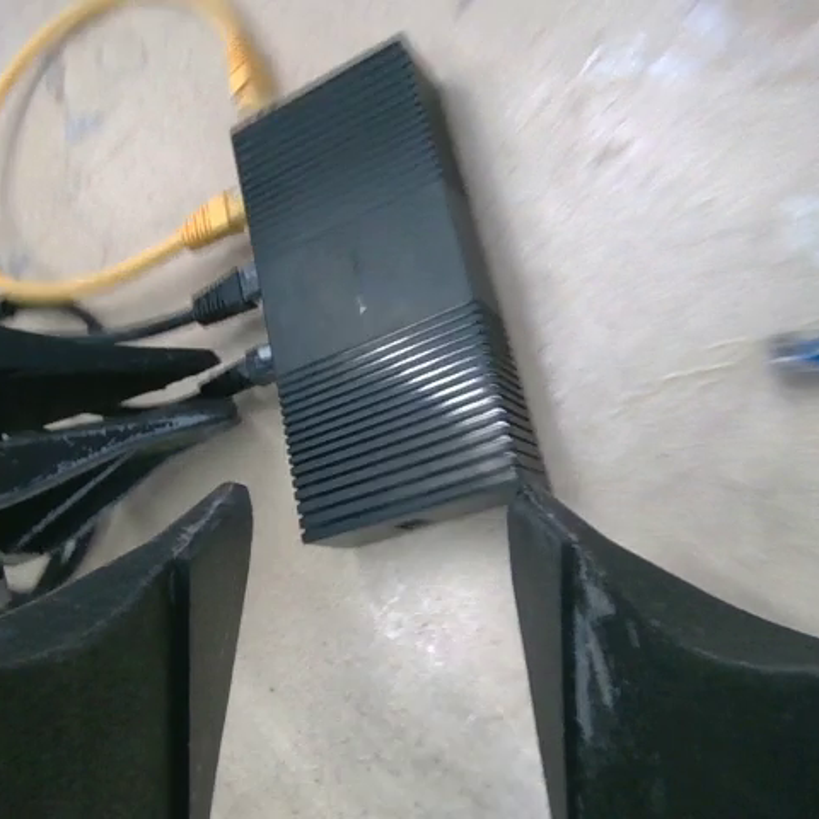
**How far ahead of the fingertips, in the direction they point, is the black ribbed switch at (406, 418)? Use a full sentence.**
The along-axis distance from the fingertips to the black ribbed switch works out to 0.055 meters.

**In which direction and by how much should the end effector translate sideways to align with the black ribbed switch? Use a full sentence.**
Relative to the jaws, the side-to-side position of the black ribbed switch is 0.007 meters to the right.

